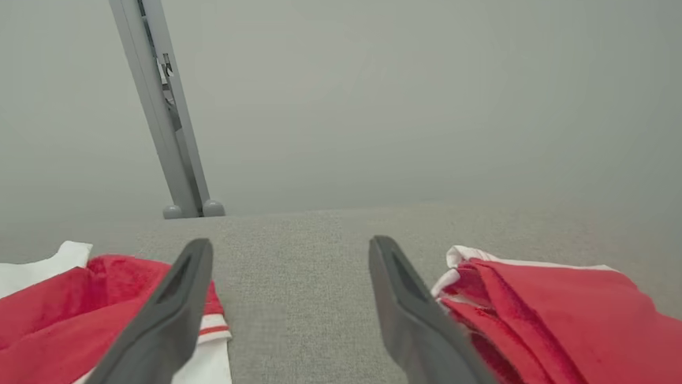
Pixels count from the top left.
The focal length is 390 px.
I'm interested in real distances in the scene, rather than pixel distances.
Can you measure the spot at (229, 233) to the spot at (570, 32)? Tell me briefly.
Somewhere around 545 millimeters.
Can you measure the spot at (647, 280) to the spot at (309, 58)? Tell me briefly.
Somewhere around 472 millimeters.
Can you measure the spot at (267, 165) to the spot at (367, 195)? Tell me briefly.
Somewhere around 183 millimeters.
How far does the camera sit from the spot at (570, 32)? Tell me briefly.
The depth is 593 millimeters.
